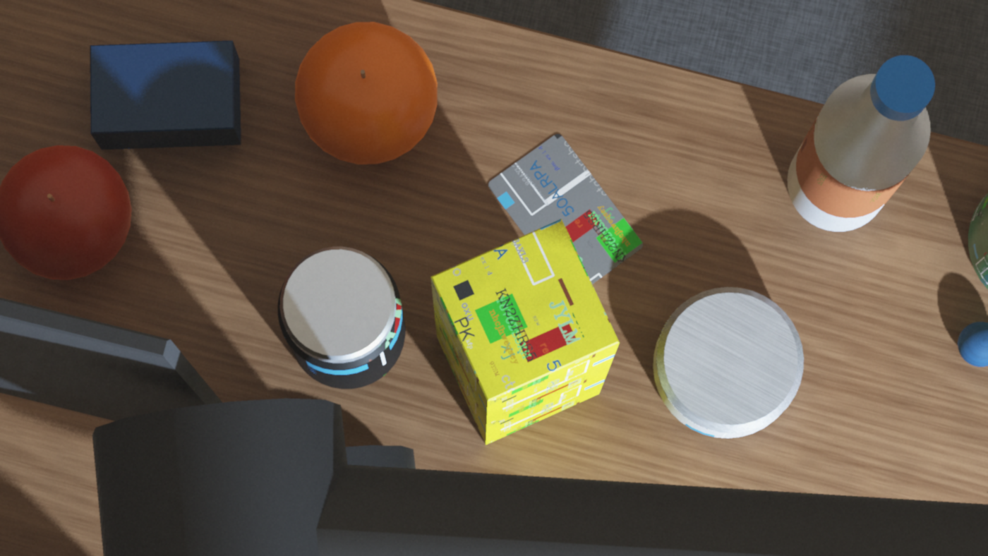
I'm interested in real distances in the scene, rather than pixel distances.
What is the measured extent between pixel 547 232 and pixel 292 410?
0.262 m

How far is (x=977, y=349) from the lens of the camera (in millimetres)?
1400

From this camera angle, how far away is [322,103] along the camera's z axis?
1378 mm

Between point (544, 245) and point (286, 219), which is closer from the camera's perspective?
point (544, 245)

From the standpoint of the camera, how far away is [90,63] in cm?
140.8

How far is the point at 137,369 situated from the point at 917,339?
563mm

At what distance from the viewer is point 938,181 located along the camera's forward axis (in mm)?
1443

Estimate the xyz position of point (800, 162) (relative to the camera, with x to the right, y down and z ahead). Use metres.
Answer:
(0.176, -0.066, 1.383)

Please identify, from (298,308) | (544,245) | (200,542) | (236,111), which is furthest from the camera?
(236,111)

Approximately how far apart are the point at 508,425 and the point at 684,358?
0.110m

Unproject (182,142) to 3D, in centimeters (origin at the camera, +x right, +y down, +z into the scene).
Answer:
(-18.5, -8.0, 143.2)

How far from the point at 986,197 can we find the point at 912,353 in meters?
0.102

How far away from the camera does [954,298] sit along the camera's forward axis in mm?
1430

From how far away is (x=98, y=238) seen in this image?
1.373 meters

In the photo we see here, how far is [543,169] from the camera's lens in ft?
4.728

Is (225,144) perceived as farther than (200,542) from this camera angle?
Yes

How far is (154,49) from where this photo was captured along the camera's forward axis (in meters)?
1.409
